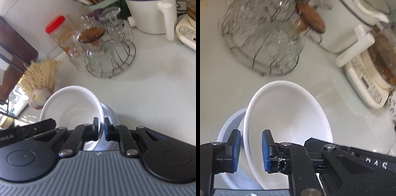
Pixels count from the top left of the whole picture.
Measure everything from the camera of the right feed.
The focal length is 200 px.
The depth of the white bowl @ 287,118 is 0.218 m.
Along the camera's viewing axis, point 271,20 is 0.279 m out.
Point 300,3 is at a depth of 0.267 m.
Between point 210,172 and point 392,32, the greater distance from the camera belongs to point 392,32.
Measured in 3D, the distance from point 366,25 to the white bowl @ 287,118 is 0.337 m.
The depth of point 212,91 is 0.280 m.
Point 366,25 has a depth from the camera of 0.434 m.
